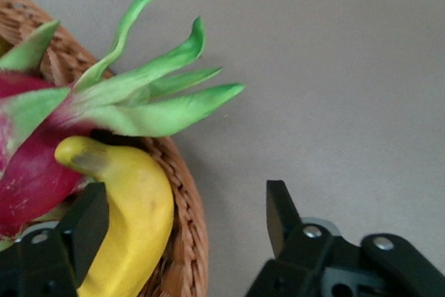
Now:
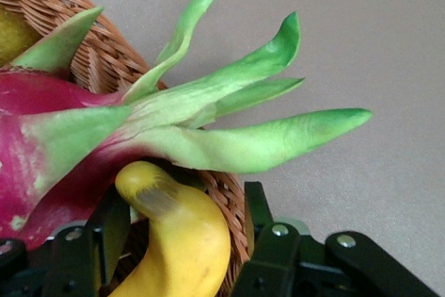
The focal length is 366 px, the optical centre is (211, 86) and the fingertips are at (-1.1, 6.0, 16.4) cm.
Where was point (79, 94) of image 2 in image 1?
[43, 85]
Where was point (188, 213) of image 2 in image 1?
[121, 165]
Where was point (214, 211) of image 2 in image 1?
[143, 158]
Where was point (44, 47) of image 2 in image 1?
[17, 53]
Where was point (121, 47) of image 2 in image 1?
[73, 46]
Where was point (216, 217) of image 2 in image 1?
[149, 164]
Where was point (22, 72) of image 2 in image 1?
[0, 72]
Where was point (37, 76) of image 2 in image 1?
[12, 75]
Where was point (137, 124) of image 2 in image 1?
[85, 105]
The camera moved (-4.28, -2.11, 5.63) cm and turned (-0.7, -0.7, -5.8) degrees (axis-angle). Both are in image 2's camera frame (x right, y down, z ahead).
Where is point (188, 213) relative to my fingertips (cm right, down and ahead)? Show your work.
In image 1: (121, 165)
Lens distortion: small
Corrected for the turn = (121, 165) rotated by (0.7, 0.7, 5.8) degrees = (119, 151)
Parallax in x = 119 − 188 = -69 px
Pixels from centre = 119 − 211 = -92 px
Depth = (focal length × move right − pixels from centre × move ahead) ÷ parallax = (366 × (-4.28) − (-92) × 5.63) ÷ (-69) = (-1566.48 − (-517.96)) ÷ (-69) = -1048.52 ÷ (-69) = 15.2 cm
Right of the camera = (x − centre x) × depth ÷ focal length = (188 − 211) × 15.2 ÷ 366 = -1.0 cm
Down from the camera = (y − centre y) × depth ÷ focal length = (213 − 86) × 15.2 ÷ 366 = 5.3 cm
Offset = (right, down, depth) − fingertips = (-1.0, 5.3, 15.2) − (-1.1, 6.0, 16.4) = (0.1, -0.7, -1.2) cm
Is that point where the fingertips would close? yes
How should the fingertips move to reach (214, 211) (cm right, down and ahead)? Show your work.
In image 1: (143, 158)
Lens distortion: small
Corrected for the turn = (143, 158) rotated by (0.7, 0.7, 5.8) degrees = (141, 146)
Parallax in x = 141 − 214 = -73 px
Pixels from centre = 141 − 211 = -70 px
Depth = (focal length × move right − pixels from centre × move ahead) ÷ parallax = (366 × (-4.28) − (-70) × 5.63) ÷ (-73) = (-1566.48 − (-394.1)) ÷ (-73) = -1172.38 ÷ (-73) = 16.1 cm
Right of the camera = (x − centre x) × depth ÷ focal length = (214 − 211) × 16.1 ÷ 366 = 0.1 cm
Down from the camera = (y − centre y) × depth ÷ focal length = (211 − 86) × 16.1 ÷ 366 = 5.5 cm
Offset = (right, down, depth) − fingertips = (0.1, 5.5, 16.1) − (-1.1, 6.0, 16.4) = (1.2, -0.5, -0.3) cm
Is that point where the fingertips would close? yes
